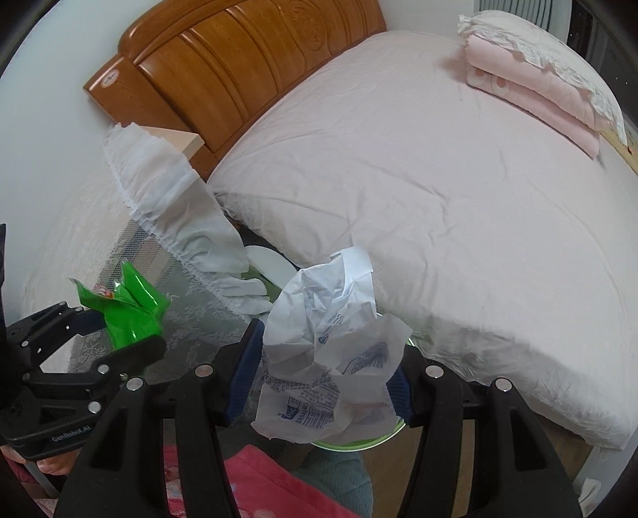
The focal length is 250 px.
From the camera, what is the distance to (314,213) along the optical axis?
542 mm

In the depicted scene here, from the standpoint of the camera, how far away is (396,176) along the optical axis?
1.740 feet

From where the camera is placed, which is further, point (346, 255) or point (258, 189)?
point (258, 189)

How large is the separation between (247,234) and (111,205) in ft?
1.39

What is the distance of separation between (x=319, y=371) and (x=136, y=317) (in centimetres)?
12.9

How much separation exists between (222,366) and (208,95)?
745 millimetres

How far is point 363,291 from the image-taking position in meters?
0.10

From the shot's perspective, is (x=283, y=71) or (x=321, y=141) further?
(x=283, y=71)

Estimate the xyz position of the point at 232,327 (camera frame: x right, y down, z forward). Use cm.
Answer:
(-16.1, 12.2, 43.5)

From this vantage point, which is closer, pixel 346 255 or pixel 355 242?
pixel 346 255

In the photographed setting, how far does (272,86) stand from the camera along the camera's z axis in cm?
69.0

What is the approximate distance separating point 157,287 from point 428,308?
0.45 meters

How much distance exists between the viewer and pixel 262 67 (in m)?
0.61

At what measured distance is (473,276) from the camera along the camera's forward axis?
1.347 feet

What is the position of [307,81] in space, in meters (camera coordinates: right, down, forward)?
(-0.039, -0.701, 0.764)

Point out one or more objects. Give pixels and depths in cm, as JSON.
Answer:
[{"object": "crumpled white printed paper", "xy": [331, 351], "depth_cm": 8.9}]

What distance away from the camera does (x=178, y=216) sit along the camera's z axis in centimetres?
26.0

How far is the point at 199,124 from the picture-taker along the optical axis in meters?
0.57
